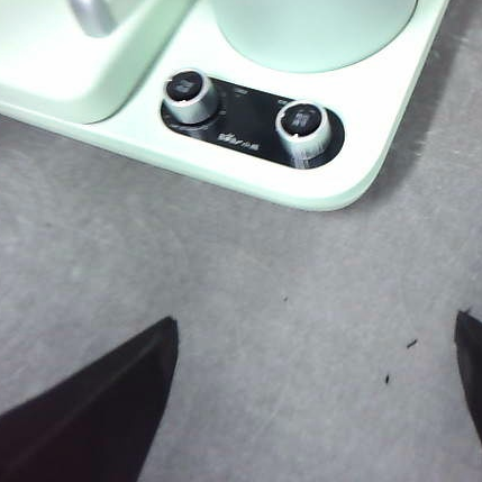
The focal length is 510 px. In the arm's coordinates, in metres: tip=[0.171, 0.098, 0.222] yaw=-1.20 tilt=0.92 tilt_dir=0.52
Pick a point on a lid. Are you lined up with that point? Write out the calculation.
Lid: pixel (61, 26)
Spot straight below the gripper: (383, 437)
Error right in the image: about -0.202 m
Error up in the image: about 0.257 m
Image right, in the arm's axes = (cos(yaw), sin(yaw)) = (cos(-1.20), sin(-1.20)) = (0.362, -0.932)
Image up, in the arm's axes = (-sin(yaw), cos(yaw)) = (0.932, 0.362)
Move = error right * image right + error up * image up = -0.202 * (0.362, -0.932) + 0.257 * (0.932, 0.362) = (0.166, 0.281) m
Goal = tip + move = (0.171, 0.098) + (0.166, 0.281) = (0.337, 0.379) m
Length of the move = sqrt(0.166^2 + 0.281^2) = 0.326 m
Lined up (within 0.02 m)? 0.326 >= 0.02, so no
